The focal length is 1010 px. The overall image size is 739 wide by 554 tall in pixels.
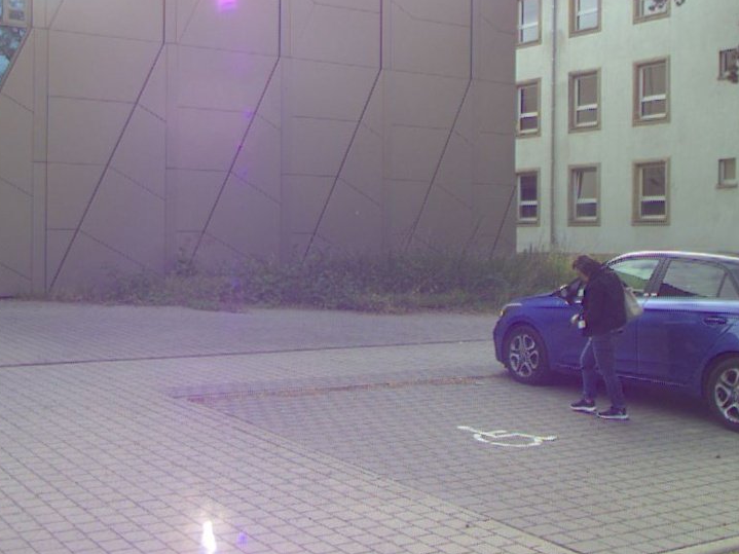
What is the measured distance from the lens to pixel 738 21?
34.2 m

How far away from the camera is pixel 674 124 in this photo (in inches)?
1420

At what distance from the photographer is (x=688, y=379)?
9.52 meters

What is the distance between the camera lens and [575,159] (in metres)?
39.7

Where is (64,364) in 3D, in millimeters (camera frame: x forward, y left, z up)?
(10367, 3218, -889)

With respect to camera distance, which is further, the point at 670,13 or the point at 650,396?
the point at 670,13

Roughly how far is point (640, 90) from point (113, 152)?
2360cm

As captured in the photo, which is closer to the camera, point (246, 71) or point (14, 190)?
point (14, 190)

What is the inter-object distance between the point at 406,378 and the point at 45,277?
9.98m

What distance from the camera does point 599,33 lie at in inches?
1516

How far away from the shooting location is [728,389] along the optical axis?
30.0 feet

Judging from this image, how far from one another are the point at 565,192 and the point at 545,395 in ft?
102

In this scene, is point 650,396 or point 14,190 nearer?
point 650,396

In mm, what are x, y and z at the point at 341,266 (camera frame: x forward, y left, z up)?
(19211, 565, 196)

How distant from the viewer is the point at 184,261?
19974 millimetres

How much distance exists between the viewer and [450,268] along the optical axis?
20.4m

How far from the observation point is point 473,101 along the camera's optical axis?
24938mm

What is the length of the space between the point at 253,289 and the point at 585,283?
34.1 ft

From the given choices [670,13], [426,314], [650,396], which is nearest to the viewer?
[650,396]

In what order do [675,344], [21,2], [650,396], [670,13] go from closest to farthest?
[675,344] < [650,396] < [21,2] < [670,13]

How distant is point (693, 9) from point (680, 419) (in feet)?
95.7

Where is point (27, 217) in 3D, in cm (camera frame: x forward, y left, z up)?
(1827, 642, 107)

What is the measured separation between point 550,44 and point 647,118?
550cm
